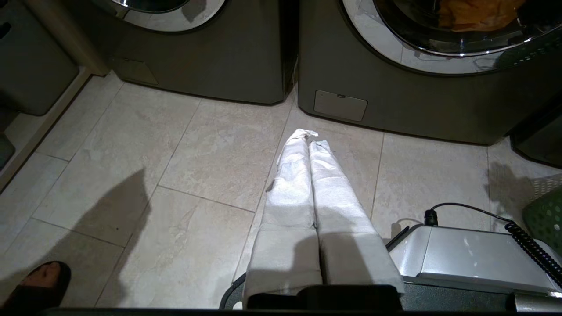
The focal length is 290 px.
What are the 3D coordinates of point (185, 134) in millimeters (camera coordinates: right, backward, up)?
(-384, -1185, 110)

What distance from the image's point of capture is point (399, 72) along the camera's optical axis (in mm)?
805

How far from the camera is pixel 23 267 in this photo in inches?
39.86

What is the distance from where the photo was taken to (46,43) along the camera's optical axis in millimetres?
1222

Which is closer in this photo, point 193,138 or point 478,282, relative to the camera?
point 478,282

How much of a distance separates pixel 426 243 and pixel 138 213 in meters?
0.932

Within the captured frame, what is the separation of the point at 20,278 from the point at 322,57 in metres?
1.246

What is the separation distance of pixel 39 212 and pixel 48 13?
774mm

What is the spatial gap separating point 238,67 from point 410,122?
24.58 inches

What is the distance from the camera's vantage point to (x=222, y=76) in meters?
1.078

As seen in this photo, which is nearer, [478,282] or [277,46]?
[478,282]

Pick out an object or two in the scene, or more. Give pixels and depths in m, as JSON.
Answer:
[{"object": "tiled floor", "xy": [131, 176], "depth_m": 1.124}]

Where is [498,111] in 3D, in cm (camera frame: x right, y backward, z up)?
(64.9, -84.8, 15.0)

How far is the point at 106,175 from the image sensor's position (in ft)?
3.756

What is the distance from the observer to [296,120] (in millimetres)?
1147

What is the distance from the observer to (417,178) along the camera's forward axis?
99.8 centimetres

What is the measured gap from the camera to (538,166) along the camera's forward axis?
0.973 m

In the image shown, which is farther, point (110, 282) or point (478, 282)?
point (110, 282)
